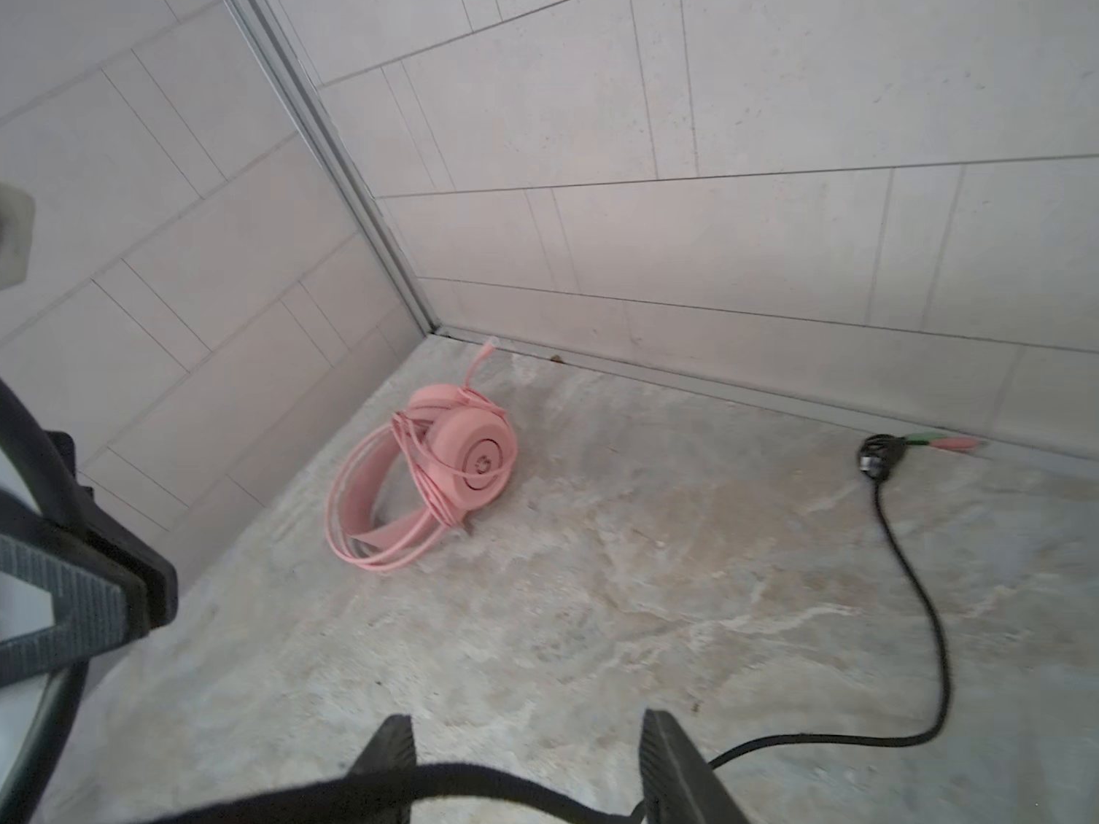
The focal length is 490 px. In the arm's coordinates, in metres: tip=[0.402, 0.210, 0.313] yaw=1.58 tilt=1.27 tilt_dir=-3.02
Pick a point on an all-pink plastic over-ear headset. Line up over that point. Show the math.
All-pink plastic over-ear headset: pixel (451, 432)
Spot straight below the gripper: below the image
Error right in the image ~ -0.137 m
Error up in the image ~ 0.324 m
Image right, in the arm's axes = (cos(yaw), sin(yaw)) = (cos(1.58), sin(1.58)) = (-0.009, 1.000)
Image up, in the arm's axes = (-sin(yaw), cos(yaw)) = (-1.000, -0.009)
Move = error right * image right + error up * image up = -0.137 * (-0.009, 1.000) + 0.324 * (-1.000, -0.009) = (-0.323, -0.140) m
Target = tip + move = (0.402, 0.210) + (-0.323, -0.140) = (0.079, 0.070) m
Length of the move = sqrt((-0.323)**2 + (-0.140)**2) = 0.352 m
Lined up already (within 0.02 m)? 0.352 >= 0.02, so no
